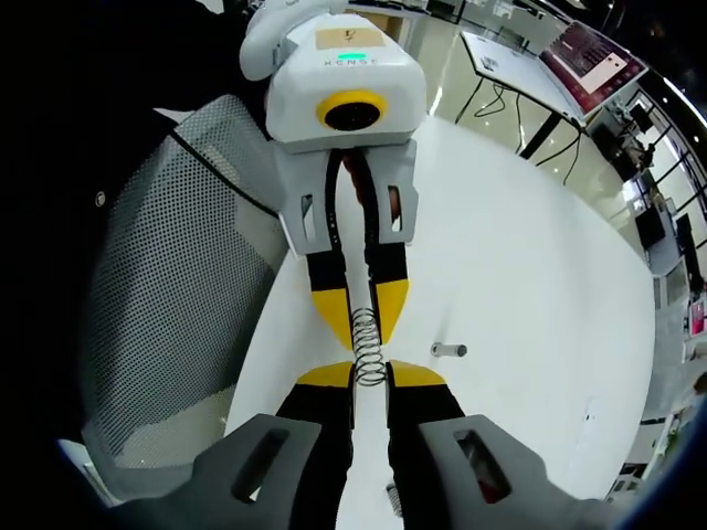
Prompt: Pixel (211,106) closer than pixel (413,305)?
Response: yes

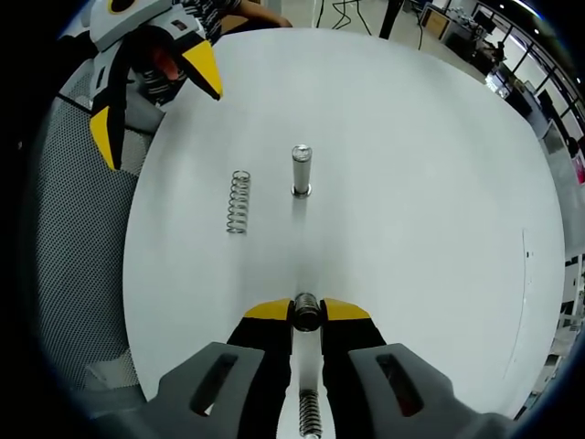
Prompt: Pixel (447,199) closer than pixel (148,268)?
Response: no

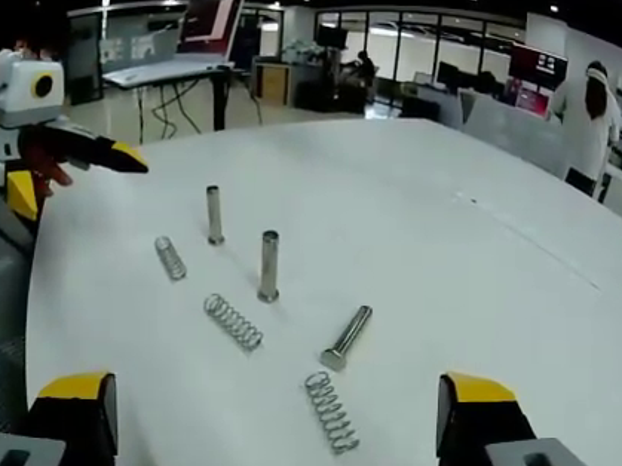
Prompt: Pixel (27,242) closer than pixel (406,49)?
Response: yes

